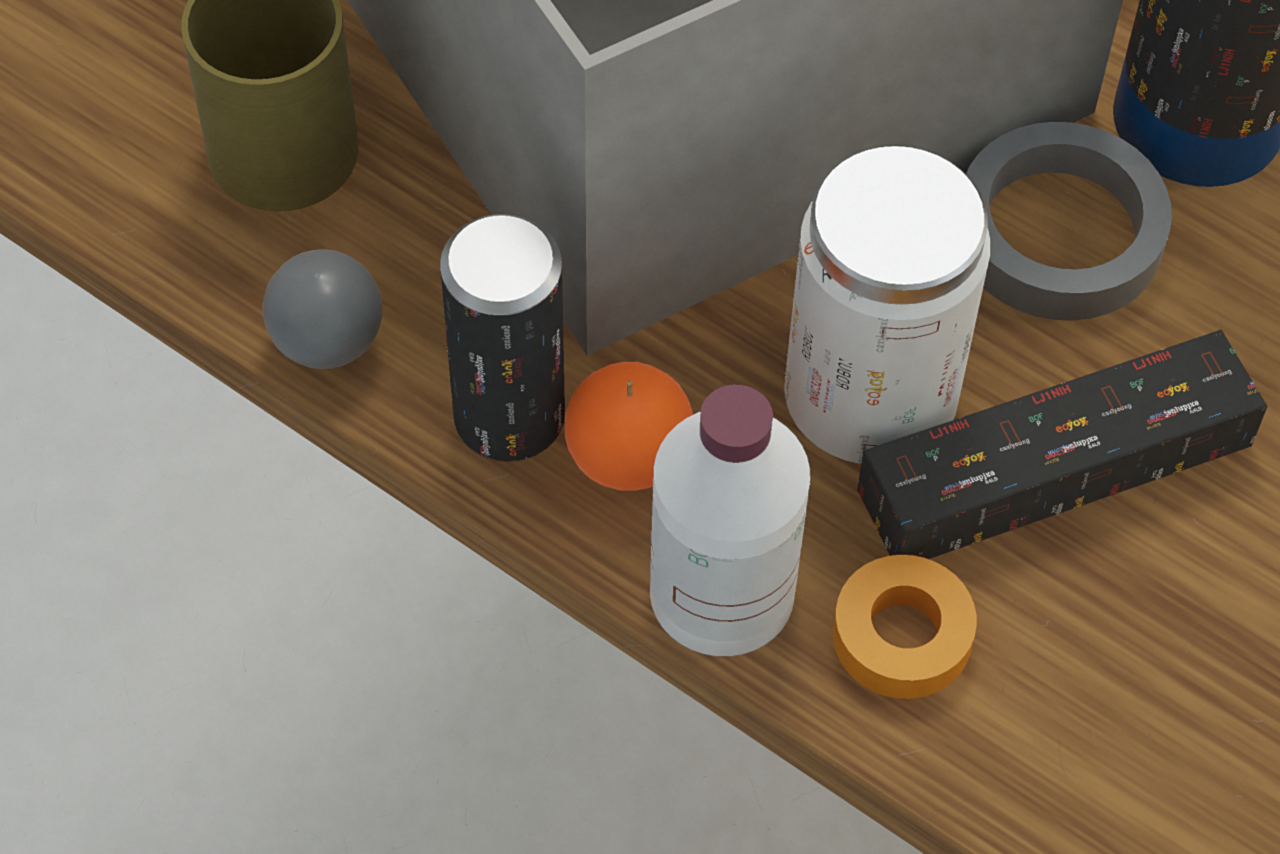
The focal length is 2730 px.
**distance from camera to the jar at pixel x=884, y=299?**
roughly 1.2 m

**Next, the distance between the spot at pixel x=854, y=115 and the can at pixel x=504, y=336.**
roughly 0.2 m

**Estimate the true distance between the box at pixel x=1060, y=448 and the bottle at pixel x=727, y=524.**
roughly 0.2 m

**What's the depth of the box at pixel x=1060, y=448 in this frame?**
roughly 1.3 m

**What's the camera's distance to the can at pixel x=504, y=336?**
roughly 1.2 m

